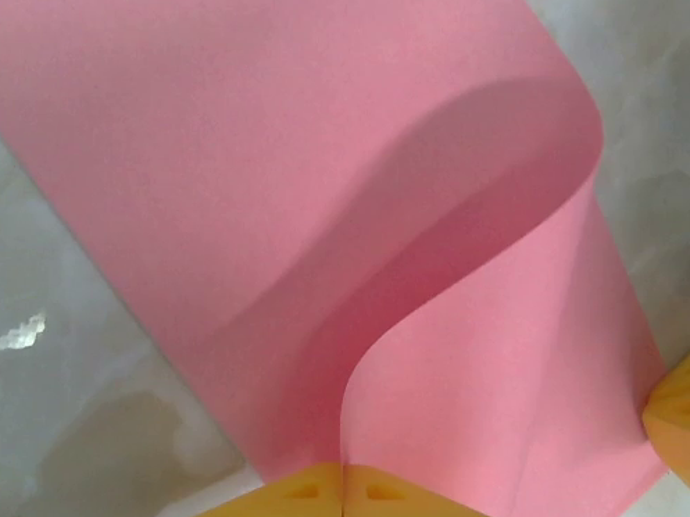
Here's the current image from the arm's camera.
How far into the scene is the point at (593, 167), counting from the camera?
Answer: About 4.9 in
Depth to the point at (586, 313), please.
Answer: About 5.0 in
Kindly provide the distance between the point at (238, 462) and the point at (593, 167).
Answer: About 3.9 in
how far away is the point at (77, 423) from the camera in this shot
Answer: About 3.7 in
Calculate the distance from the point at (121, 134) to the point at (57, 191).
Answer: About 0.5 in
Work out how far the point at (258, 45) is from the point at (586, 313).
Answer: About 3.6 in
